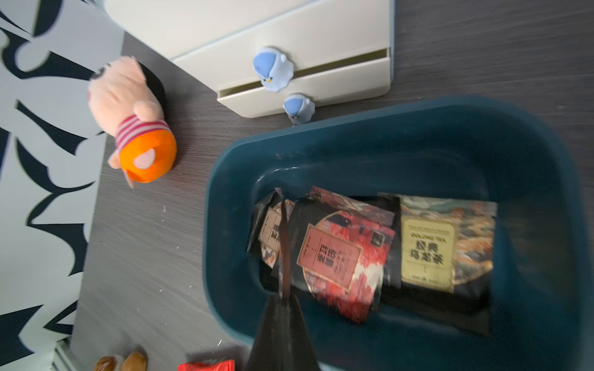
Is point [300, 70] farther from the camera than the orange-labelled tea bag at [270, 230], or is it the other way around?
the orange-labelled tea bag at [270, 230]
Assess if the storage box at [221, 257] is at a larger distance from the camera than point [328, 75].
yes
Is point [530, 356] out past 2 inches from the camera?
yes
